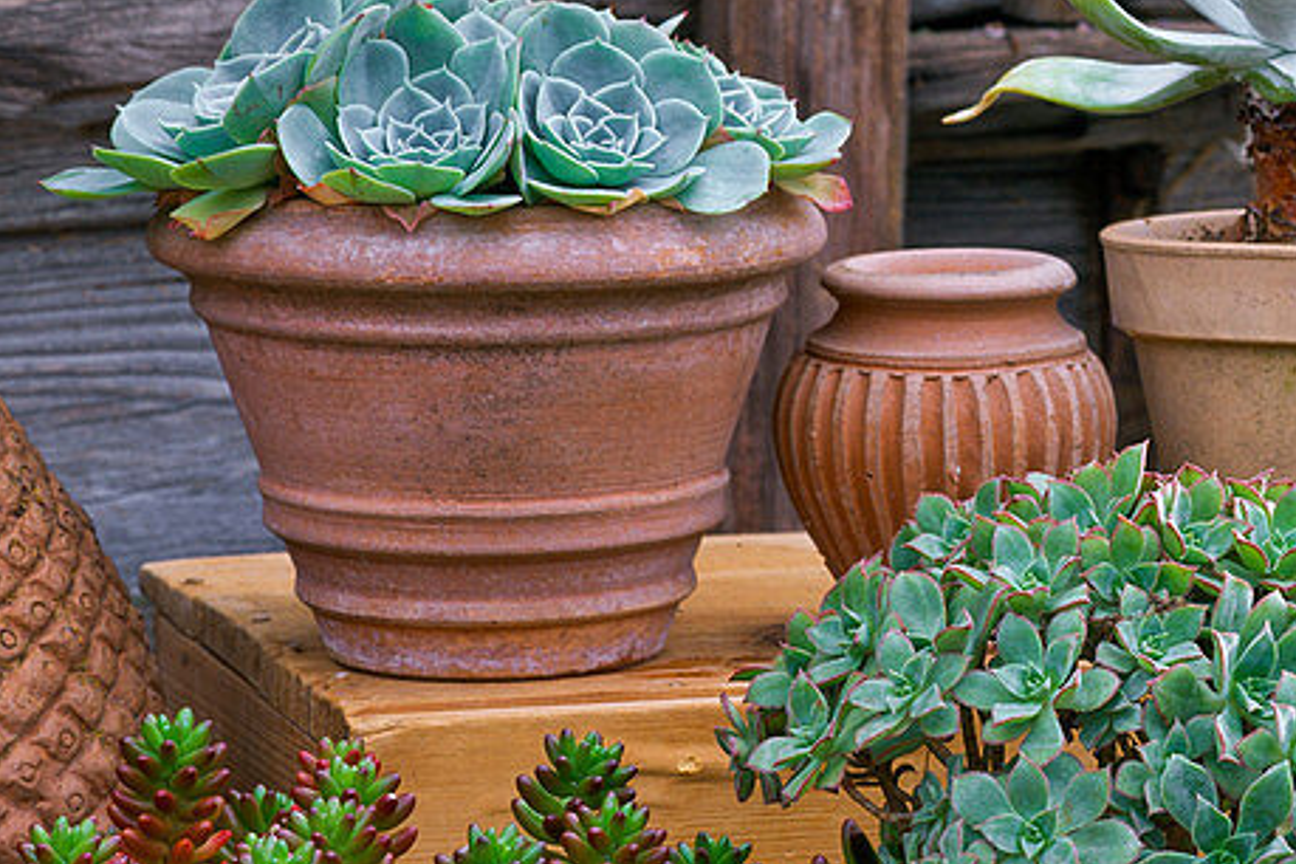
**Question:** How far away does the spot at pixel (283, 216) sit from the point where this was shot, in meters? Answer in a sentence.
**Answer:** I'd say 1.43m.

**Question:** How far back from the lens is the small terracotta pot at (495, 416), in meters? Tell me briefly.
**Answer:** 1.45m or so.

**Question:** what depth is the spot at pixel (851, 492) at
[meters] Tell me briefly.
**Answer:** 1.51m from the camera.

